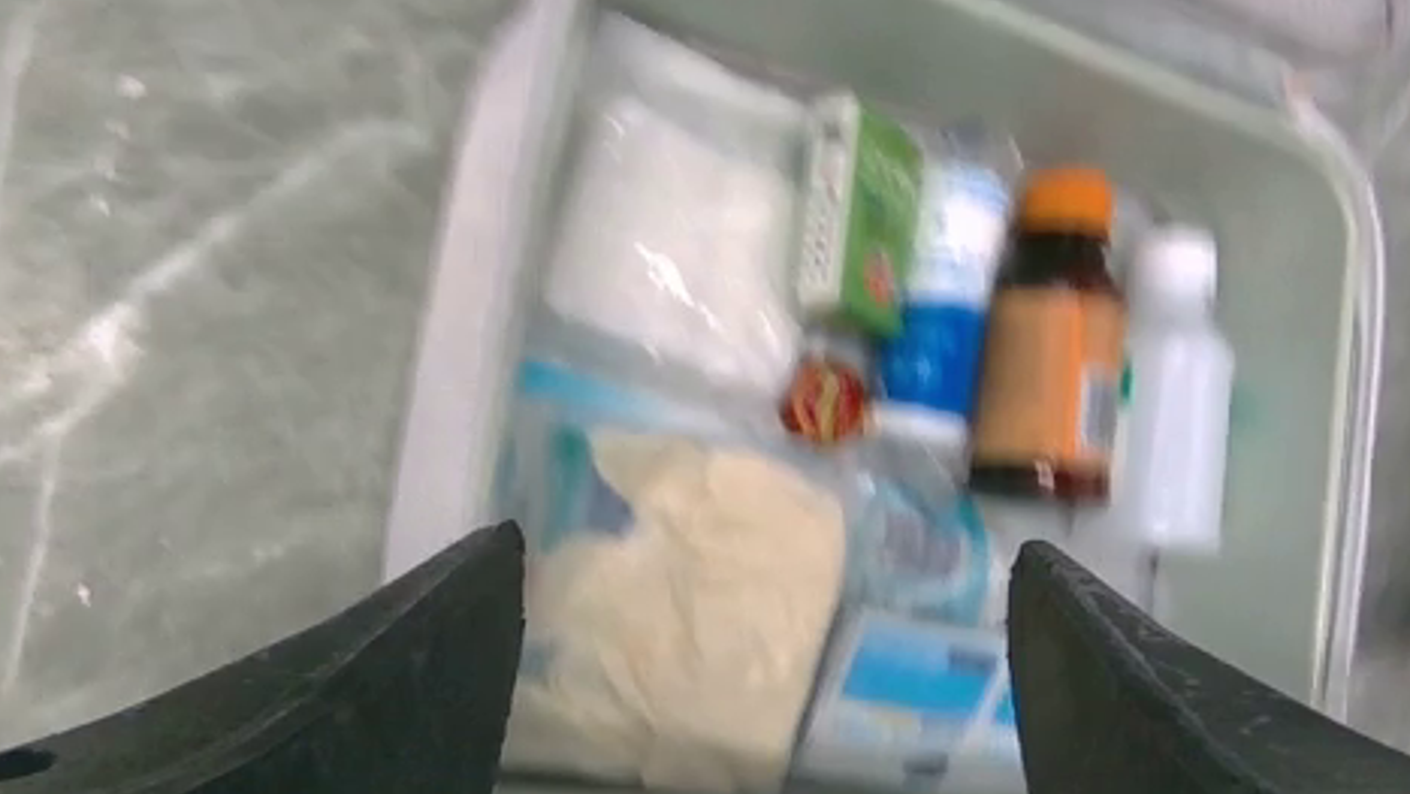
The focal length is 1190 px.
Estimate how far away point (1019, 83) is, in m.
0.330
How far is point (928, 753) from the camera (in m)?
0.328
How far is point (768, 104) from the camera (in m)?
0.335
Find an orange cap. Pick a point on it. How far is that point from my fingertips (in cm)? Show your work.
Where the fingertips would meet: pixel (764, 559), depth ≈ 14.9 cm
Orange cap: pixel (1067, 197), depth ≈ 35.8 cm
Ahead = object depth - fingertip depth = 35.8 - 14.9 = 20.9 cm
Right of the fingertips ≈ 8.3 cm
Down from the fingertips ≈ -8.4 cm
Distance = √(ahead² + right² + down²) = √(20.9² + 8.3² + (-8.4)²) = 24.0 cm
